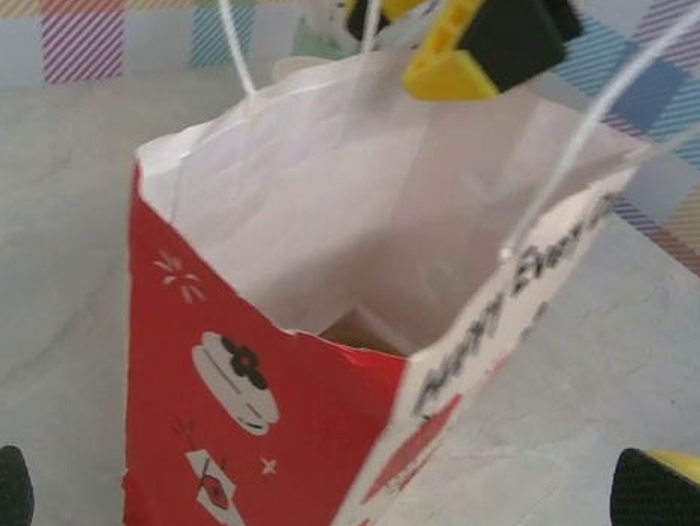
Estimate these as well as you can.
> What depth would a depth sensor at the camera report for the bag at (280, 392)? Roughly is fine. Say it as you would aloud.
eighteen centimetres
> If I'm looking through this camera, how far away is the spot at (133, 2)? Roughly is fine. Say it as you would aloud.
sixty-two centimetres
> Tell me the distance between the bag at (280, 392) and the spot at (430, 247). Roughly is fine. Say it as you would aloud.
twenty-two centimetres
